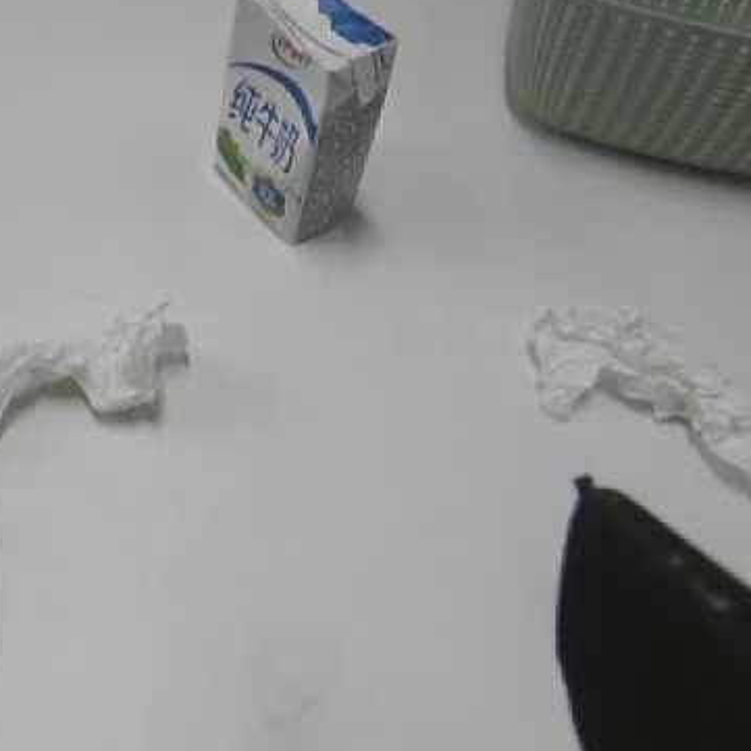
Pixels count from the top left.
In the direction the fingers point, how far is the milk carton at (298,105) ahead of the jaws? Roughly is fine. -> About 31 cm
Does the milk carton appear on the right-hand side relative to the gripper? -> Yes
